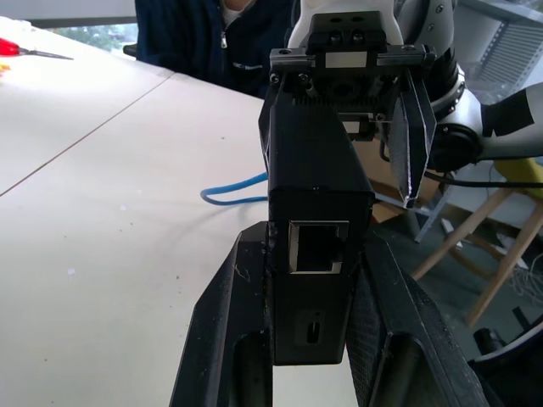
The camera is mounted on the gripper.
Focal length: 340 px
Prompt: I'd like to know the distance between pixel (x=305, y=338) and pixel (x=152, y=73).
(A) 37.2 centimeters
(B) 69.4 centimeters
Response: (B) 69.4 centimeters

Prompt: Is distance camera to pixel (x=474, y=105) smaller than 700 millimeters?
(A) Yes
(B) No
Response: (A) Yes

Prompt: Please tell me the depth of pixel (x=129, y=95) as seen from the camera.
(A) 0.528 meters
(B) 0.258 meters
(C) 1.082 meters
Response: (A) 0.528 meters

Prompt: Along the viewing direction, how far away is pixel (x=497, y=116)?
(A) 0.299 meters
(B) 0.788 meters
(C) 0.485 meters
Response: (A) 0.299 meters

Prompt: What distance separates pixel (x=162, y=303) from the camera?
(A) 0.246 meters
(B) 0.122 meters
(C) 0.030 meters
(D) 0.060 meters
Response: (A) 0.246 meters

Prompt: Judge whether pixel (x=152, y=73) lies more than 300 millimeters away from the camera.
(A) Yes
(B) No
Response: (A) Yes

